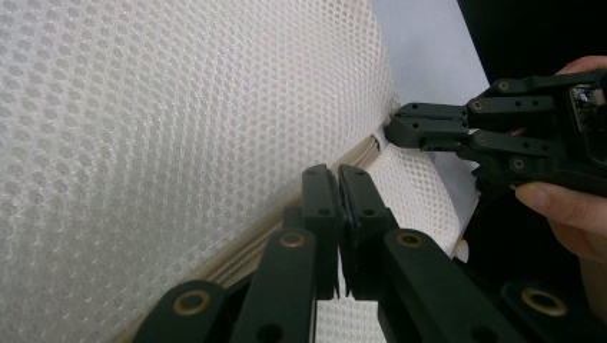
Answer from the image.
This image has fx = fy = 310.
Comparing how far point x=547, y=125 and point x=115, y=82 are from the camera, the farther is point x=547, y=125.
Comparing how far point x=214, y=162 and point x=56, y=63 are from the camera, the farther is point x=214, y=162.
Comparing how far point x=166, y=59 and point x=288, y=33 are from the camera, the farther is point x=288, y=33.
